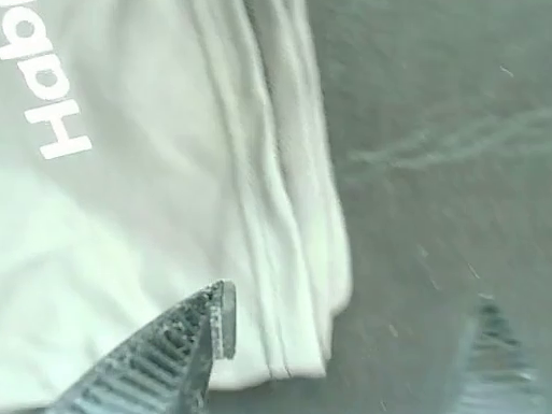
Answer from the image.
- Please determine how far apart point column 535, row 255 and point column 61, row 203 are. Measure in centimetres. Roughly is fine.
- 19 cm
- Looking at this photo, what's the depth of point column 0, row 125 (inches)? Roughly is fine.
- 7 in
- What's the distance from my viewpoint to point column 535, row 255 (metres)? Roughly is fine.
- 0.20 m
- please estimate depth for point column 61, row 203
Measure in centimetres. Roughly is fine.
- 19 cm
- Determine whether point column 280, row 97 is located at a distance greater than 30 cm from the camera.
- no
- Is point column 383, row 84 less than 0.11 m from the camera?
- no
